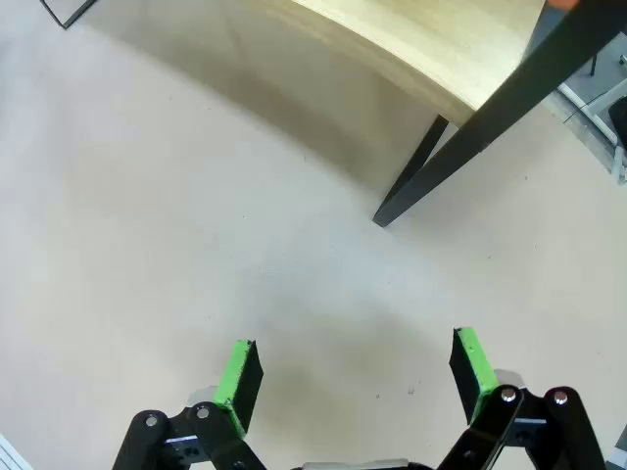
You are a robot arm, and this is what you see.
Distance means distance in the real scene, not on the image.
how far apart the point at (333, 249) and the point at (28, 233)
Best guess: 25.4 cm.

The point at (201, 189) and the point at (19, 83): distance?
approx 25.9 cm

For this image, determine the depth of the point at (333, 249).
Around 24.1 cm.

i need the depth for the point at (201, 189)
The point at (201, 189) sits about 24.4 cm away.

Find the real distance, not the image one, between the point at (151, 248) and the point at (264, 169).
approx 9.8 cm

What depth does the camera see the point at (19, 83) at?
Estimated at 25.4 cm.

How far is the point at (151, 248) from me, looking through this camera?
Close to 23.9 cm.

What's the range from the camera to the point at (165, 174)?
24.5 cm from the camera.

